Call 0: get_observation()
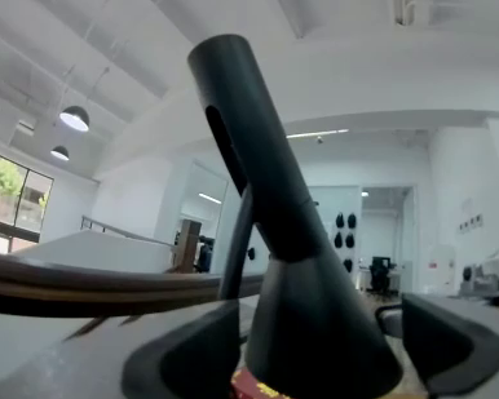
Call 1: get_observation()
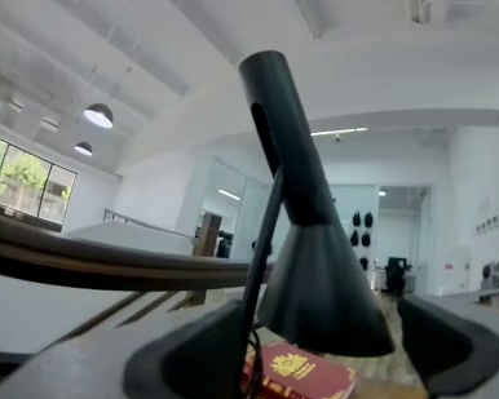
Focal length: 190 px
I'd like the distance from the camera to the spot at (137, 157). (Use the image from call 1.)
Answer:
4.66 meters
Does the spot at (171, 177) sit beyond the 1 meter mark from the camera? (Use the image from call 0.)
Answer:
Yep
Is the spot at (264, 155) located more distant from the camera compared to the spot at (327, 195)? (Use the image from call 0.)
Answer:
Nope
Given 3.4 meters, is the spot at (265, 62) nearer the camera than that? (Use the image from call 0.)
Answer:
Yep
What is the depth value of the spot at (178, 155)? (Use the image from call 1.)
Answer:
3.65 meters
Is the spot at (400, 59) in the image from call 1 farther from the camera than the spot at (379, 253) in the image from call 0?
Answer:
Nope
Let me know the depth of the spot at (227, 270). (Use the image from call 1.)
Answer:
0.53 meters
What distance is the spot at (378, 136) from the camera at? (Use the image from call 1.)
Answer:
2.96 meters
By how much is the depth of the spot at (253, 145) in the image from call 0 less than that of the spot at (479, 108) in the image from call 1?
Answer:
0.60 meters
